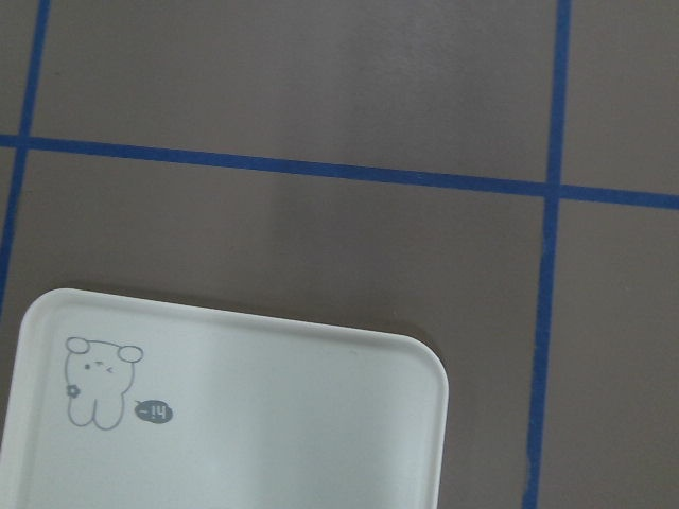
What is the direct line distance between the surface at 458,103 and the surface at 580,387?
0.216 meters.
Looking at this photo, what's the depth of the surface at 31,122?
0.386 meters.
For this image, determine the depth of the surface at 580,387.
0.332 meters.
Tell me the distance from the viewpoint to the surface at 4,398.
0.369 meters.
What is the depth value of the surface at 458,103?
0.356 meters.
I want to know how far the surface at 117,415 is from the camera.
0.357 meters.
